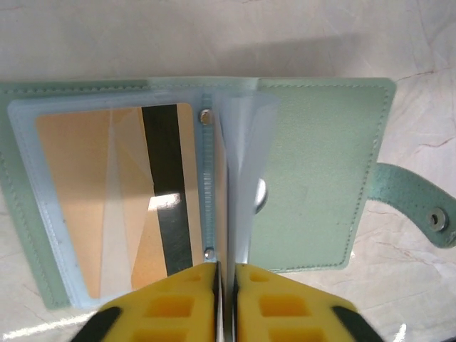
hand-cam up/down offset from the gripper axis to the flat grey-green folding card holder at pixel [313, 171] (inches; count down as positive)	-0.7
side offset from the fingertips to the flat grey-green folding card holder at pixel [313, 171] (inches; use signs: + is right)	1.6
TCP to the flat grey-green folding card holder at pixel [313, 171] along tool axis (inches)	1.8
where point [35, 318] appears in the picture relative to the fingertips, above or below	below
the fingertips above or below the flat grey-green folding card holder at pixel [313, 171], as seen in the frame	below
